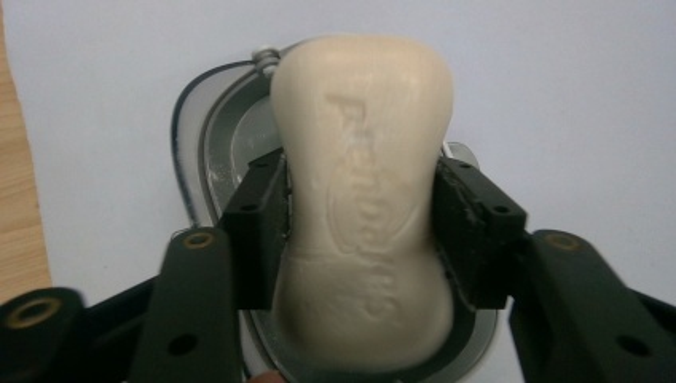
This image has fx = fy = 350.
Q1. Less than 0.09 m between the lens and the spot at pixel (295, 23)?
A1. no

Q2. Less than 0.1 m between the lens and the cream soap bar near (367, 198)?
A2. yes

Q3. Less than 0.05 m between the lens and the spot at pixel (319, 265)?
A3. no

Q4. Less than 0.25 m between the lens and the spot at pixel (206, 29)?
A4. yes

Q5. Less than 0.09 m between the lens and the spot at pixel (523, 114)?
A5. no

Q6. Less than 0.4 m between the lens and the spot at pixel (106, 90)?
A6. yes

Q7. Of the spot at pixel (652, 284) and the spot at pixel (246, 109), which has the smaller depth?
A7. spot at pixel (246, 109)

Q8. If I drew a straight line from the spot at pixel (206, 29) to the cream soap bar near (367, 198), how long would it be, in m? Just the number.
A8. 0.14

